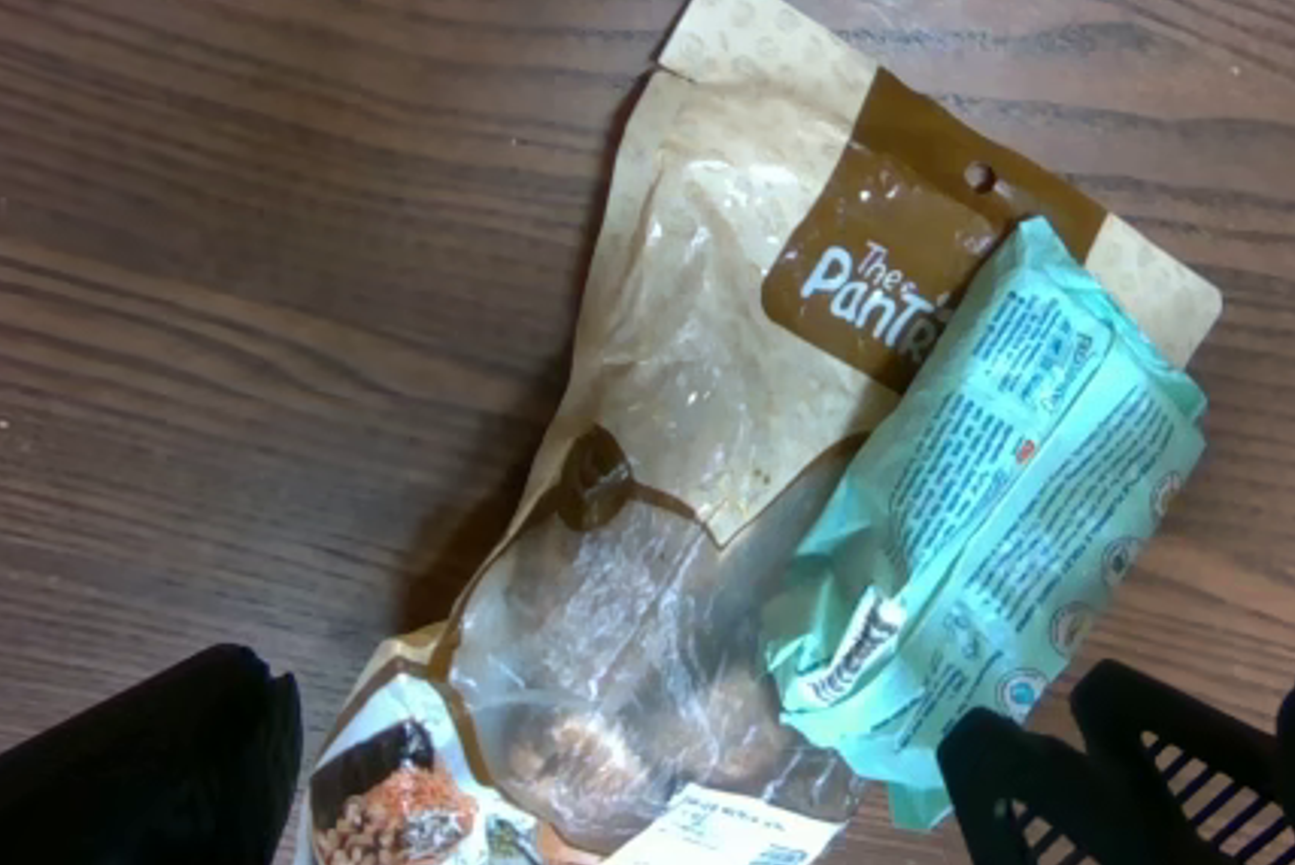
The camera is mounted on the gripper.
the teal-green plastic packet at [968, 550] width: 6.8 cm
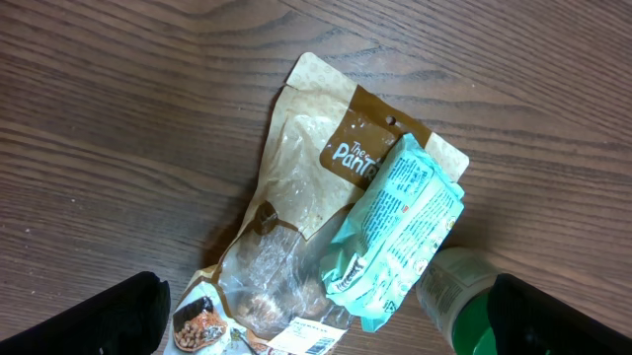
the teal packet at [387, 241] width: 6.7 cm
